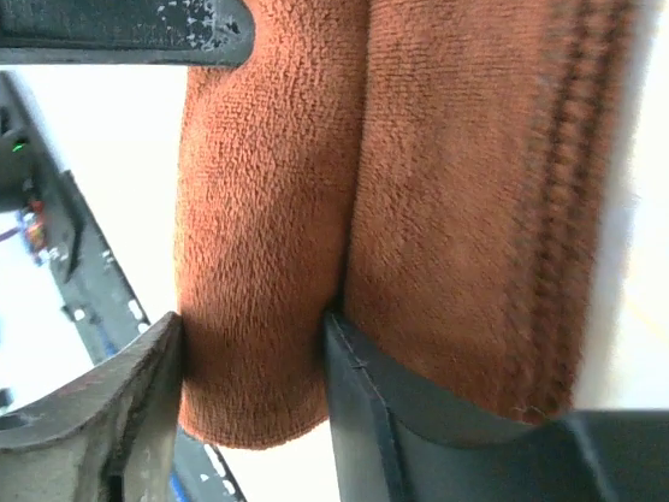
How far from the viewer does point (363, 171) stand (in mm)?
134

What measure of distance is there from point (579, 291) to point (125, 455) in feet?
0.330

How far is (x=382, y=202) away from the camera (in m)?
0.133

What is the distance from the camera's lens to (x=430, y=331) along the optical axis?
13.7 centimetres

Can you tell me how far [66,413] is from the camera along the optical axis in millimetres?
73

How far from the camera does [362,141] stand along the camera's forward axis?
133 millimetres

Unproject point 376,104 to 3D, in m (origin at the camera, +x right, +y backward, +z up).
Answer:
(0.010, -0.129, 0.036)

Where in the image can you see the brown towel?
[472, 175]

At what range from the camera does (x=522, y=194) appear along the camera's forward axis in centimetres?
11.9

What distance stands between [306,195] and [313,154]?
0.033ft

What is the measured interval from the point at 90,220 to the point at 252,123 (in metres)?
0.270

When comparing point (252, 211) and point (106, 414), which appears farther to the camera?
point (252, 211)

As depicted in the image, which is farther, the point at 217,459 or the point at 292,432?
the point at 217,459

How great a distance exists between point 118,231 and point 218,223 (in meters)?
0.217

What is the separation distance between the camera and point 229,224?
0.130m

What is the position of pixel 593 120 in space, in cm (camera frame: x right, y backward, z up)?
(5.1, -11.0, 2.6)

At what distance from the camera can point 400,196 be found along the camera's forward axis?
0.429 ft

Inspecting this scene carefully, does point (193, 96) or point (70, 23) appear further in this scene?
point (193, 96)
